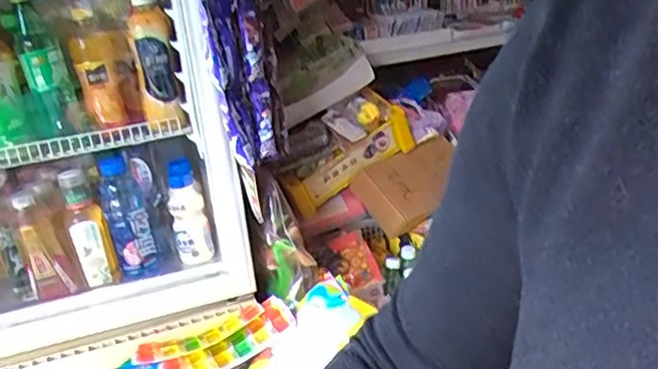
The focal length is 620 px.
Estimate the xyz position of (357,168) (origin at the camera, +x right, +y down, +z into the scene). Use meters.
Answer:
(0.059, -0.032, 1.261)

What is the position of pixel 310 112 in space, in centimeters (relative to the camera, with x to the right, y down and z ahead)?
(-3.5, -13.6, 116.8)

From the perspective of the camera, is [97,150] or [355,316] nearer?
[355,316]

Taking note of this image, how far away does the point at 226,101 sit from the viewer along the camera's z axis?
858 millimetres

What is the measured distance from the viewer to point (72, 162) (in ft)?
3.302

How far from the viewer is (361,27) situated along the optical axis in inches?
59.31

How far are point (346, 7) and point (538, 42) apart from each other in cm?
133.5

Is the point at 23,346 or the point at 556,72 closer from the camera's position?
the point at 556,72

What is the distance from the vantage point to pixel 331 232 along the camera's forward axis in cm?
131.6

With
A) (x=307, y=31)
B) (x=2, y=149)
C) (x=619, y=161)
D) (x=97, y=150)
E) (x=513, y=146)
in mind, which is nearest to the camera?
(x=619, y=161)

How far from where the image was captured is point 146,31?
0.964m

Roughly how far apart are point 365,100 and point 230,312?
19.88 inches

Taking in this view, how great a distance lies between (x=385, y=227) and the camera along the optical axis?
1.228 metres

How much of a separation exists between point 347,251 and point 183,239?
312mm

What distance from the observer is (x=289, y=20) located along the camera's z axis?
1.355 metres

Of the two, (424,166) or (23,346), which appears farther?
(424,166)

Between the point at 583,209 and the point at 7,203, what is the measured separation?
957 mm

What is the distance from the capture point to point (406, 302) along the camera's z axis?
0.344m

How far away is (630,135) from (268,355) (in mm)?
790

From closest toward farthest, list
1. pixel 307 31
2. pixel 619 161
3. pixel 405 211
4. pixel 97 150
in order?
pixel 619 161 → pixel 97 150 → pixel 405 211 → pixel 307 31

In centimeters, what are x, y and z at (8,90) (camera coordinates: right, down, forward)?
(-48.1, -14.1, 92.3)

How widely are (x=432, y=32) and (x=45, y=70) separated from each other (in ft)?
3.121

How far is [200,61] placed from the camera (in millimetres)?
895
